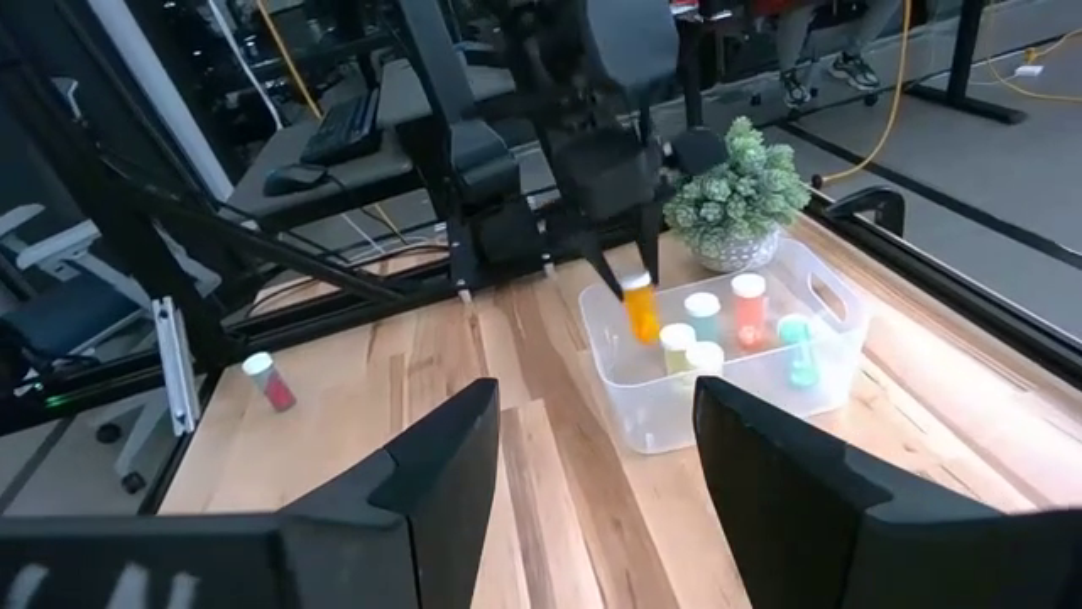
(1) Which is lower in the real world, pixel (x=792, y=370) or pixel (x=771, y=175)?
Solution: pixel (x=792, y=370)
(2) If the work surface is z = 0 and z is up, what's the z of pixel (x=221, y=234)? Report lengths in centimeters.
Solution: 14.9
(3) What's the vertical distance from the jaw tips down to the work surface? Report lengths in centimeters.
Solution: 26.6
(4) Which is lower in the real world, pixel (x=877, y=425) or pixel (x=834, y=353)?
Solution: pixel (x=877, y=425)
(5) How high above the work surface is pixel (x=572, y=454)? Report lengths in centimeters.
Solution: 0.0
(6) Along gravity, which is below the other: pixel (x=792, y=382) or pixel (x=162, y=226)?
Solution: pixel (x=792, y=382)
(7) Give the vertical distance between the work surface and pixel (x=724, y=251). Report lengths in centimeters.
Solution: 4.5
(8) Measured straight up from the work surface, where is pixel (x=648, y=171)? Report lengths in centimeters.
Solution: 17.8
